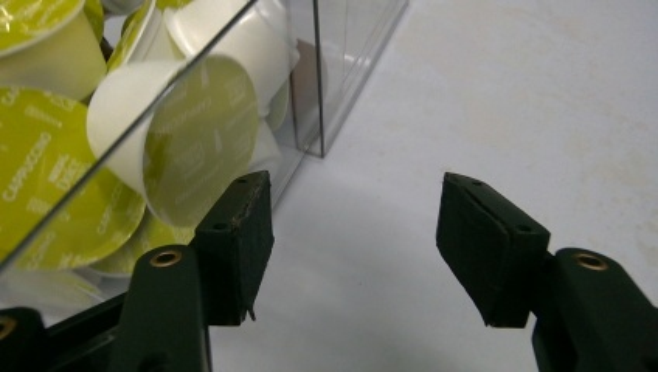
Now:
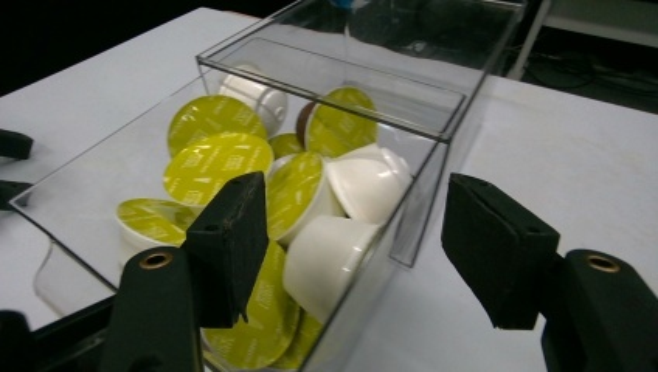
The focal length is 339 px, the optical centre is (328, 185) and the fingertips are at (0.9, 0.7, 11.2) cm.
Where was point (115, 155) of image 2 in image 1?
out of view
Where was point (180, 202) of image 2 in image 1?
out of view
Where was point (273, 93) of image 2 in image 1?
out of view
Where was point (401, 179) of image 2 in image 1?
[275, 28]
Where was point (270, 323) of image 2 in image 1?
[85, 212]
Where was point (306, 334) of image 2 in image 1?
[159, 229]
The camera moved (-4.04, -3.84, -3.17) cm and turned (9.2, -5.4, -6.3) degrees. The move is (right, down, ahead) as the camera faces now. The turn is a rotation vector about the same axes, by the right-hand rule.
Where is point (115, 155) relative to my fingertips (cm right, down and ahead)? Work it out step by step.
Match in image 1: out of view, so can't triangulate
Depth by eye ≈ 16.9 cm
Right of the camera = (x - centre x) · depth / focal length = (115 - 328) · 16.9 / 339 = -10.6 cm
Down from the camera = (y - centre y) · depth / focal length = (155 - 185) · 16.9 / 339 = -1.5 cm
From the fingertips = (right, down, depth) - fingertips = (-10.6, -1.5, 16.9) - (0.9, 0.7, 11.2) = (-11.5, -2.2, 5.7) cm
Between the fingers? no
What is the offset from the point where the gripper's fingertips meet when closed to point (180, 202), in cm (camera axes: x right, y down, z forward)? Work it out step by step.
Match in image 1: out of view, so can't triangulate
Depth by eye ≈ 14.8 cm
Right of the camera = (x - centre x) · depth / focal length = (180 - 328) · 14.8 / 339 = -6.5 cm
Down from the camera = (y - centre y) · depth / focal length = (202 - 185) · 14.8 / 339 = 0.7 cm
From the fingertips = (right, down, depth) - fingertips = (-6.5, 0.7, 14.8) - (0.9, 0.7, 11.2) = (-7.4, 0.0, 3.6) cm
Between the fingers? no
